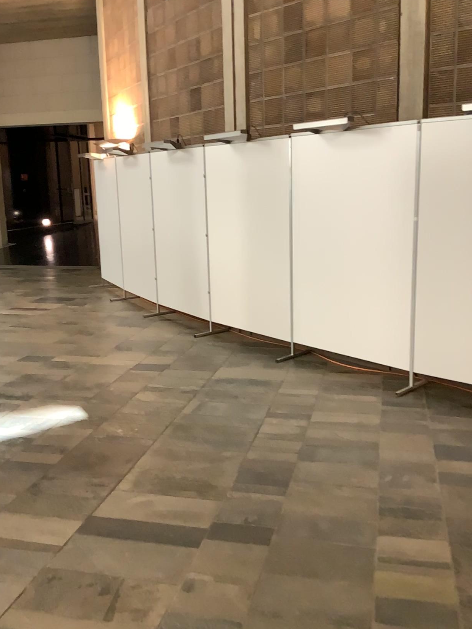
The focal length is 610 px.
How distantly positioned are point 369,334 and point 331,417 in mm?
1000

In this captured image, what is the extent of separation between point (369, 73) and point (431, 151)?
3.30 ft

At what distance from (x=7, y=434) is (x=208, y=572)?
6.41 feet

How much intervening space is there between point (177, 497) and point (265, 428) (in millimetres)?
962

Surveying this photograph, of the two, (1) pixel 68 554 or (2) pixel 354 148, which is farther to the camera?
(2) pixel 354 148

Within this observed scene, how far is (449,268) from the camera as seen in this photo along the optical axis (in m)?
4.23

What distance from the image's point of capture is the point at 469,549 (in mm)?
2652

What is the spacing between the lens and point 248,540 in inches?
109

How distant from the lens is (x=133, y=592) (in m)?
2.45

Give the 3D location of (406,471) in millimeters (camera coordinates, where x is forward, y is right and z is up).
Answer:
(3334, 920, -849)

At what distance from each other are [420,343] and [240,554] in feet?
7.98

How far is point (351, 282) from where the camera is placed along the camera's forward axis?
4856mm

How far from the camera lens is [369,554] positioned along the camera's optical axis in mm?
2636

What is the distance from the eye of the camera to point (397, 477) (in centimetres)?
328

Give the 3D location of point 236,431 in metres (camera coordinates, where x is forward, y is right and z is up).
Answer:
(3.93, 0.01, -0.75)

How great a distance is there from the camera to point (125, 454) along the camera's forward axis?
364cm

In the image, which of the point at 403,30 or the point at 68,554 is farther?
the point at 403,30

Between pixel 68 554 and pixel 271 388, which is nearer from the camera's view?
pixel 68 554

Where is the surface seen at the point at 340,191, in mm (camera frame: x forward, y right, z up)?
(4776, 825, 975)

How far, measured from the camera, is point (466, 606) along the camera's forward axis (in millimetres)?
2307

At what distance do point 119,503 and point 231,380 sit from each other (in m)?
1.92
